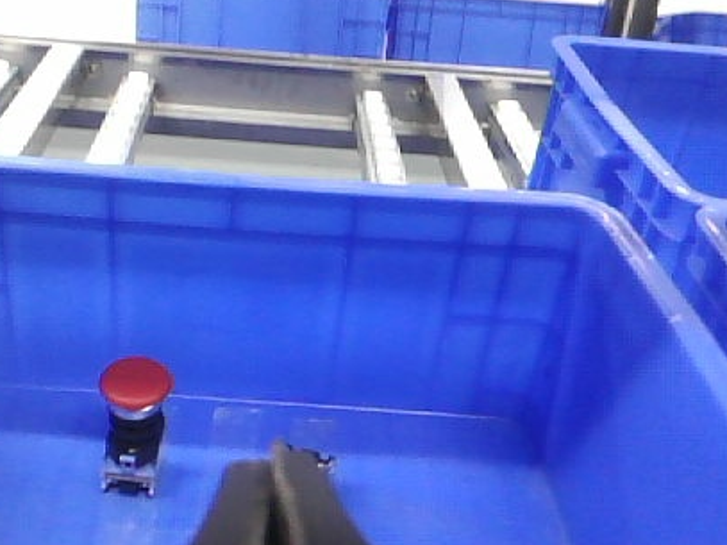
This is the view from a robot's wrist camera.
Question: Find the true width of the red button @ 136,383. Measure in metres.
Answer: I'd put it at 0.037 m.

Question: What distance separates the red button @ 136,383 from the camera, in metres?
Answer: Approximately 0.471 m.

